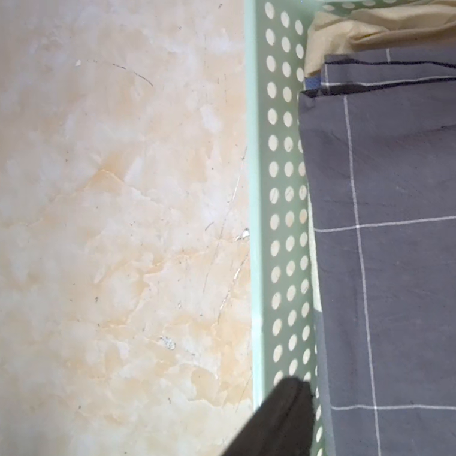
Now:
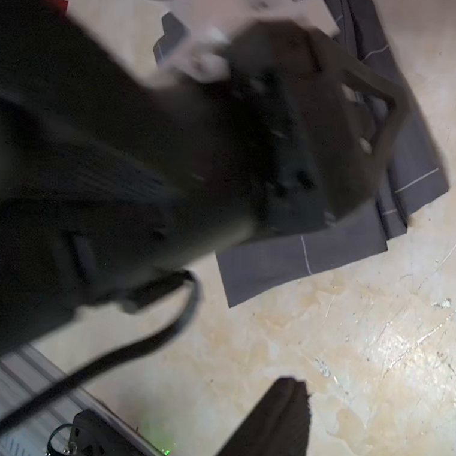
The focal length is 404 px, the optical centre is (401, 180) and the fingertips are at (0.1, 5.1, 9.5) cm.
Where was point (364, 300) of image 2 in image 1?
[183, 264]
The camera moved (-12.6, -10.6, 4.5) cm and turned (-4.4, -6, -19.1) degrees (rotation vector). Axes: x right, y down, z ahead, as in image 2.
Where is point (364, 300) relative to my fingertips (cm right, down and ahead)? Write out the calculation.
In image 1: (183, 264)
Lens distortion: small
Without the rotation = (183, 264) rotated by (4.4, 6, 19.1) degrees = (226, 165)
Parallax in x = 226 - 364 = -138 px
Pixels from centre = 226 - 401 = -175 px
Depth = (focal length * move right - pixels from centre * move ahead) / parallax = (404 * (-12.6) - (-175) * 4.5) / (-138) = (-5090.4 - (-787.5)) / (-138) = -4302.9 / (-138) = 31.2 cm
Right of the camera ~ -2.9 cm
Down from the camera ~ 8.7 cm
Offset = (right, down, depth) - fingertips = (-2.9, 8.7, 31.2) - (0.1, 5.1, 9.5) = (-3.0, 3.6, 21.7) cm
Between the fingers? no
